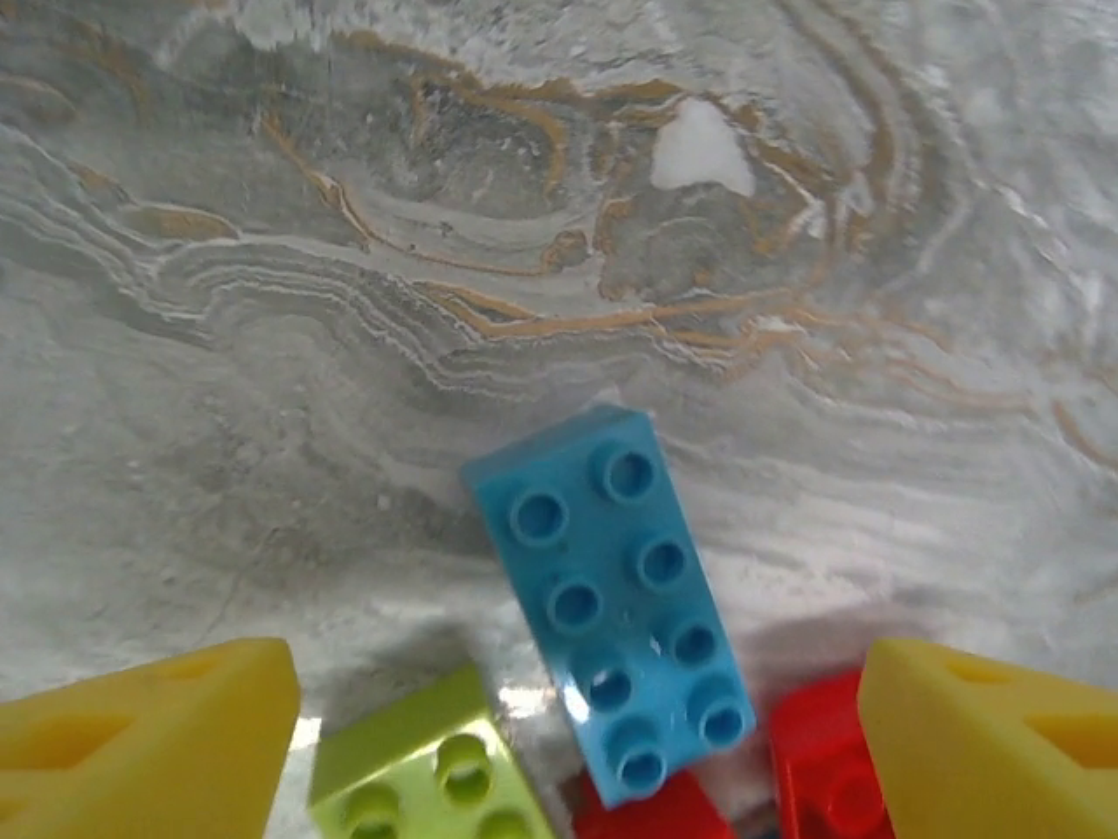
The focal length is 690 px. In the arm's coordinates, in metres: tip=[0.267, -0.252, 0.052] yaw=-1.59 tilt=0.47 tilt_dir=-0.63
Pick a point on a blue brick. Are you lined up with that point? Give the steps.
Blue brick: pixel (580, 506)
Spot straight below the gripper: (544, 629)
Gap right in the picture ≈ 0.007 m
Gap up in the picture ≈ 0.020 m
Picture right, in the arm's axes = (cos(yaw), sin(yaw)) = (cos(-1.59), sin(-1.59)) = (-0.019, -1.000)
Picture up, in the arm's axes = (-sin(yaw), cos(yaw)) = (1.000, -0.019)
Move = gap right × picture right + gap up × picture up = 0.007 × (-0.019, -1.000) + 0.020 × (1.000, -0.019) = (0.020, -0.007) m
Target = tip + move = (0.267, -0.252) + (0.020, -0.007) = (0.287, -0.259) m
Length of the move = √(0.020² + (-0.007)²) = 0.021 m
Lined up (within 0.02 m)? 0.021 ≥ 0.02, so no
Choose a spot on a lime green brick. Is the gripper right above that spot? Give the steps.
Lime green brick: pixel (425, 769)
Spot straight below the gripper: (544, 629)
Gap right in the picture ≈ -0.020 m
Gap up in the picture ≈ -0.022 m
Picture right, in the arm's axes = (cos(yaw), sin(yaw)) = (cos(-1.59), sin(-1.59)) = (-0.019, -1.000)
Picture up, in the arm's axes = (-sin(yaw), cos(yaw)) = (1.000, -0.019)
Move = gap right × picture right + gap up × picture up = -0.020 × (-0.019, -1.000) + (-0.022) × (1.000, -0.019) = (-0.022, 0.020) m
Target = tip + move = (0.267, -0.252) + (-0.022, 0.020) = (0.245, -0.232) m
Length of the move = √((-0.022)² + 0.020²) = 0.030 m
Lined up (within 0.02 m)? 0.030 ≥ 0.02, so no
